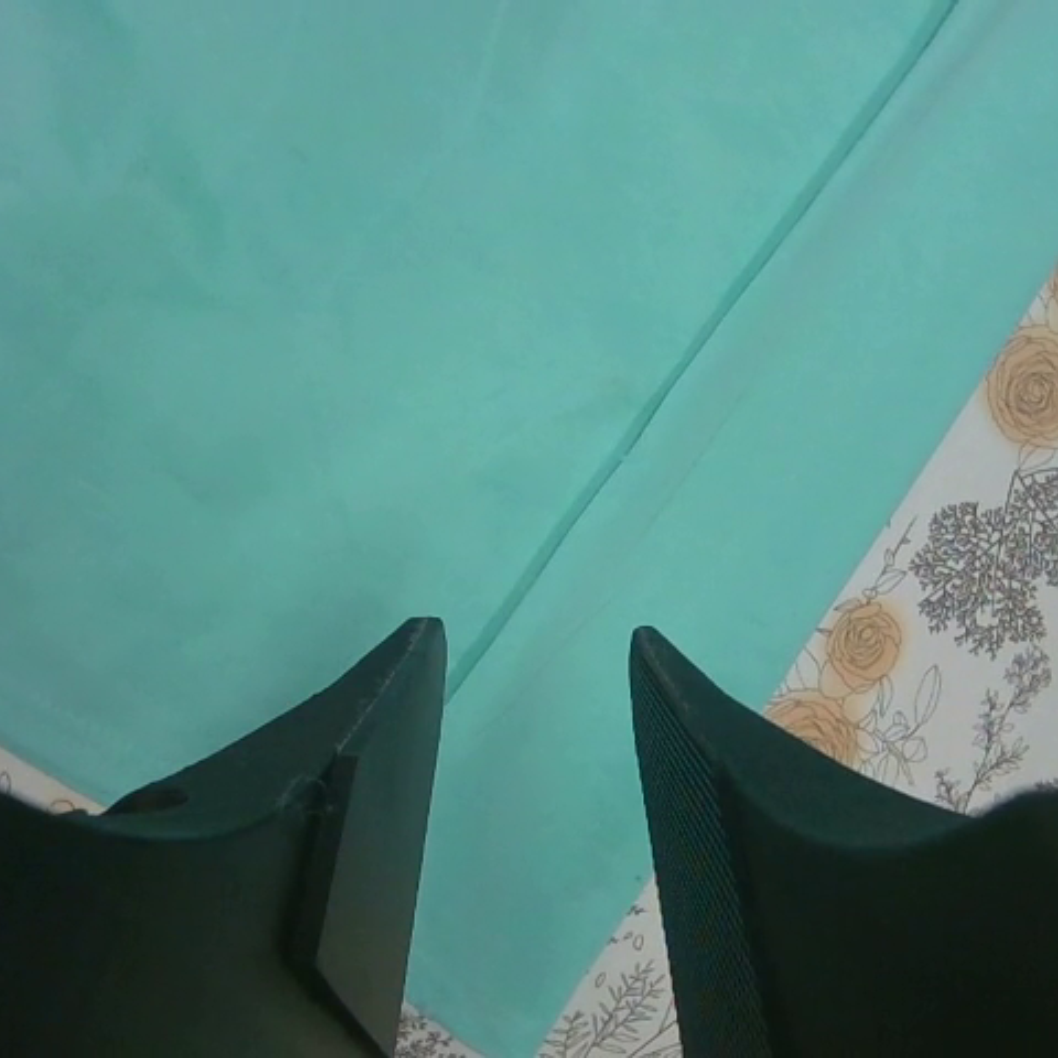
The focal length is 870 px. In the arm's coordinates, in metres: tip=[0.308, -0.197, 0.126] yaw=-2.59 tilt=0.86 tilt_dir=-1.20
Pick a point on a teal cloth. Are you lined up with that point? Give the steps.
Teal cloth: at (278, 325)
Spot straight below the gripper: (459, 585)
Offset right in the picture ≈ -0.052 m
Offset up in the picture ≈ 0.074 m
Picture right, in the arm's axes = (cos(yaw), sin(yaw)) = (cos(-2.59), sin(-2.59)) = (-0.852, -0.524)
Picture up, in the arm's axes = (-sin(yaw), cos(yaw)) = (0.524, -0.852)
Move = offset right · picture right + offset up · picture up = -0.052 · (-0.852, -0.524) + 0.074 · (0.524, -0.852) = (0.083, -0.036) m
Target = tip + move = (0.308, -0.197) + (0.083, -0.036) = (0.391, -0.233) m
Distance to move = √(0.083² + (-0.036)²) = 0.090 m
Lined up (within 0.02 m)? 0.090 ≥ 0.02, so no
